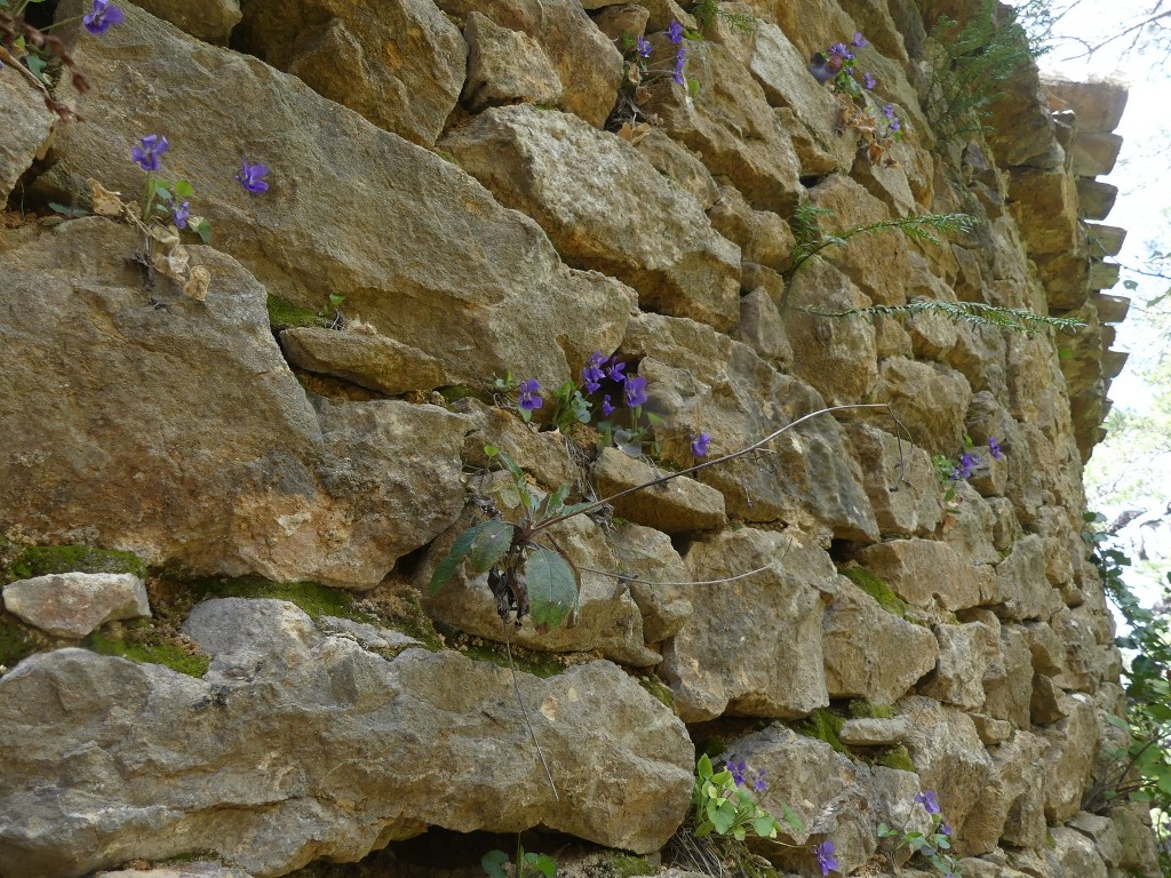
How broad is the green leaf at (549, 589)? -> 32mm
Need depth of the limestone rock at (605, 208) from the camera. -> 1140mm
